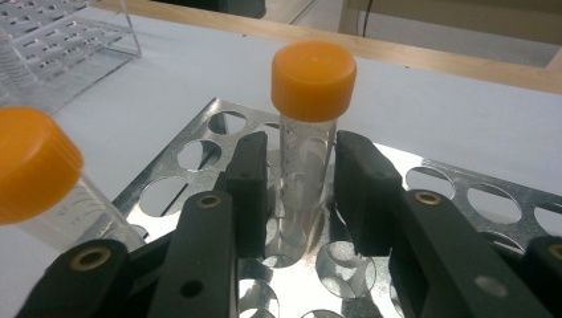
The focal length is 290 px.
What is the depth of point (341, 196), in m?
0.088
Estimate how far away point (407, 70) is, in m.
0.313
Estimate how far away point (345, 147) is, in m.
0.086
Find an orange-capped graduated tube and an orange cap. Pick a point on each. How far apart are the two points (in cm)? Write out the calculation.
Orange-capped graduated tube: at (313, 68), depth ≈ 6.2 cm
Orange cap: at (41, 162), depth ≈ 5.0 cm
Difference in the image plane ≈ 5.3 cm
Depth difference = 6.2 − 5.0 = 1.2 cm
Total distance = √(difference in the image plane² + depth difference²) = √(5.3² + 1.2²) = 5.4 cm
